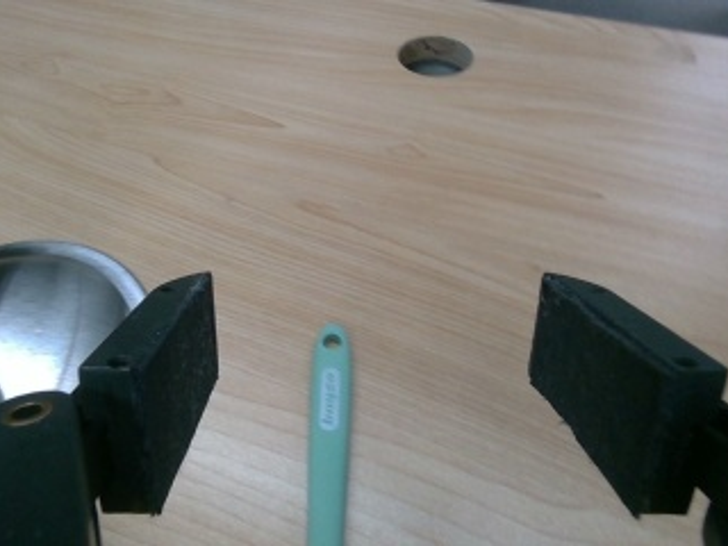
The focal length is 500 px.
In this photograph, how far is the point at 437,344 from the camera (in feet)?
0.674

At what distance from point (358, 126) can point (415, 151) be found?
39 mm

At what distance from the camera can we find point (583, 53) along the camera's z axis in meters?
0.336

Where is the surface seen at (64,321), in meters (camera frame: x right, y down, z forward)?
(-0.128, 0.021, 0.203)

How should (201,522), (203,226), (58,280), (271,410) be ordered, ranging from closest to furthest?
(201,522)
(271,410)
(58,280)
(203,226)

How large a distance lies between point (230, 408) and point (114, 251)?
10.3 cm

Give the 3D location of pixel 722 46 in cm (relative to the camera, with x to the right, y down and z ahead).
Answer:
(23.6, -15.0, 33.9)

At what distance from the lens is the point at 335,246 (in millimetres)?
235

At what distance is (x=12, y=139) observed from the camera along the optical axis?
0.920 ft

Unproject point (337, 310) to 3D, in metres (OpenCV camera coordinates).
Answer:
(-0.012, 0.016, 0.214)

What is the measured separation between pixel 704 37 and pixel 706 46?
0.034 feet

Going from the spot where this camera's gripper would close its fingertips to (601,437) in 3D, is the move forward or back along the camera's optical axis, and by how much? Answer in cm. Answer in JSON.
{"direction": "back", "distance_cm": 3.1}

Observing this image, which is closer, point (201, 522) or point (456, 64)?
point (201, 522)

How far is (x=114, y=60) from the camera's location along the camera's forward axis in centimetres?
33.1

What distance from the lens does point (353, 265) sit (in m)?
0.229

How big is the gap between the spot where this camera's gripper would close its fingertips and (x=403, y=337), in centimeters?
9.8

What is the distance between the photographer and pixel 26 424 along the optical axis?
0.060 meters

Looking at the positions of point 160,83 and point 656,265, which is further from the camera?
point 160,83

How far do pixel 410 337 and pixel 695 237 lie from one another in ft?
0.484

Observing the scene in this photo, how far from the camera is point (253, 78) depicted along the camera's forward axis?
0.318m

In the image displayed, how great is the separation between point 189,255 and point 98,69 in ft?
0.618

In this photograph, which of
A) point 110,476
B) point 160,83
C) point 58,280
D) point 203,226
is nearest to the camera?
point 110,476

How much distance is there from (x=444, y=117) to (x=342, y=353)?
0.550 feet

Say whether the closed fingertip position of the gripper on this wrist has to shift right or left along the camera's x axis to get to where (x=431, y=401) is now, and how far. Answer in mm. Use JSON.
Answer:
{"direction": "right", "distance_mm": 24}

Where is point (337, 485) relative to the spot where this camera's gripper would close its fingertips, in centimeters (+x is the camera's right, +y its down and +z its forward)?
(-1.1, 6.6, 5.6)

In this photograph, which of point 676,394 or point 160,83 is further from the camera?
point 160,83

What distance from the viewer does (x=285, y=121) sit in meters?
0.291
